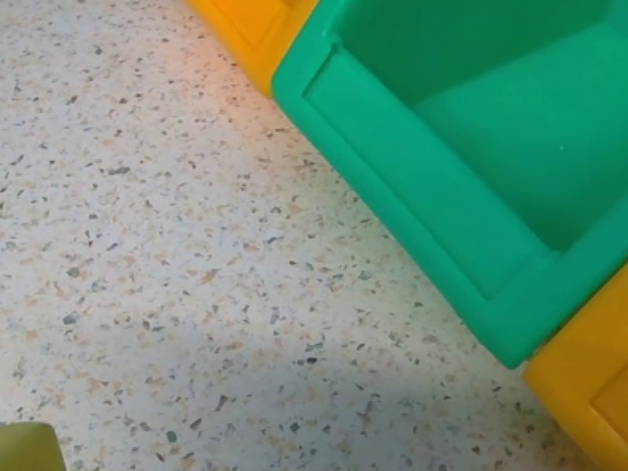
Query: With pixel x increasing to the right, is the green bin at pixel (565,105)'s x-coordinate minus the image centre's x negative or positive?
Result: positive
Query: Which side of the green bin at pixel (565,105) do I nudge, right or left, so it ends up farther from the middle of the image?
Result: left
